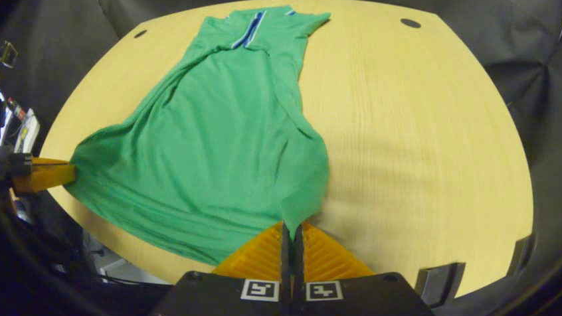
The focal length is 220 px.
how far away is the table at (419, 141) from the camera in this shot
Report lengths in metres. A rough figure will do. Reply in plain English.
It's about 0.22 metres away.
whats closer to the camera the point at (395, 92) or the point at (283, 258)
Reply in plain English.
The point at (283, 258), it seems.
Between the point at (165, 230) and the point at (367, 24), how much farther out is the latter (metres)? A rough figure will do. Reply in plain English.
My estimate is 0.14 metres.
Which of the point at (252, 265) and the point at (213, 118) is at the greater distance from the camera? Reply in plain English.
Probably the point at (213, 118).
